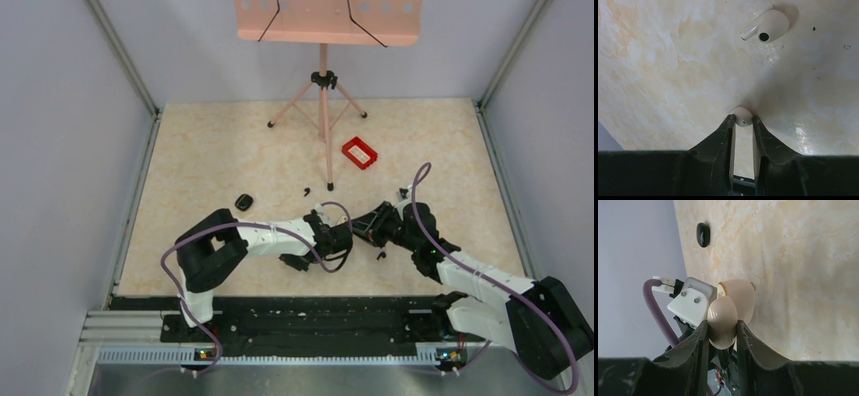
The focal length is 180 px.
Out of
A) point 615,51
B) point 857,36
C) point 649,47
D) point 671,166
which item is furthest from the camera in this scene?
point 615,51

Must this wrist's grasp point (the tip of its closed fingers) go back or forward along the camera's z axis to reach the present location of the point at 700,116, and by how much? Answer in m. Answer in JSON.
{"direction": "forward", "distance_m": 0.048}

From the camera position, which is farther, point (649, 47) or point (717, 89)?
point (649, 47)

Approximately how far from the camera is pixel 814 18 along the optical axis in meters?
0.09

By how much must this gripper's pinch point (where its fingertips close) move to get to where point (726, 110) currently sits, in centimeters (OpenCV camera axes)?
(-1.5, -0.7, 1.9)

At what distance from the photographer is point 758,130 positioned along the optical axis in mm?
107

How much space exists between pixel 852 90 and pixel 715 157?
0.09 m

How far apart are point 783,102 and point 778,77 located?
0.02 metres

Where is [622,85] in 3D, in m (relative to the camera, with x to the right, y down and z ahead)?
(-0.152, -0.018, 0.265)

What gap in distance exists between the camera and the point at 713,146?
8.4 cm

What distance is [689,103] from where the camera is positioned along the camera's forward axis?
194mm

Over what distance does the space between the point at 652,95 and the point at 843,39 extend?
0.21 meters

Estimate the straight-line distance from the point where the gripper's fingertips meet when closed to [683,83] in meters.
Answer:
0.07

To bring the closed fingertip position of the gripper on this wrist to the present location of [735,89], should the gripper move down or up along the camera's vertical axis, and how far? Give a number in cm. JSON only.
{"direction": "up", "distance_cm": 2.7}

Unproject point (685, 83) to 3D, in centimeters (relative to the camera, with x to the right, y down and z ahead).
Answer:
(-4.2, -1.4, 17.8)

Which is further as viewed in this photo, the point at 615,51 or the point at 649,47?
the point at 615,51

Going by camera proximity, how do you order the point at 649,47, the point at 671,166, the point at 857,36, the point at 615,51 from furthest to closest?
the point at 615,51 → the point at 649,47 → the point at 857,36 → the point at 671,166

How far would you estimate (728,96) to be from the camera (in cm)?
15.5

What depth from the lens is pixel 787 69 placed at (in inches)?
4.33

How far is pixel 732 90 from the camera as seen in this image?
14.8 cm

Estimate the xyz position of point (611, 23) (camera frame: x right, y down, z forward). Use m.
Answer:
(-0.120, -0.077, 0.191)

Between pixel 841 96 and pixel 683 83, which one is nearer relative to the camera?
pixel 841 96

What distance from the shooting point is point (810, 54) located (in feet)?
0.32

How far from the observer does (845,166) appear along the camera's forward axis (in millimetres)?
31

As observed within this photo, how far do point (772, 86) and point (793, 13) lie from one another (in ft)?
0.16

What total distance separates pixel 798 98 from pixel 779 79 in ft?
0.06
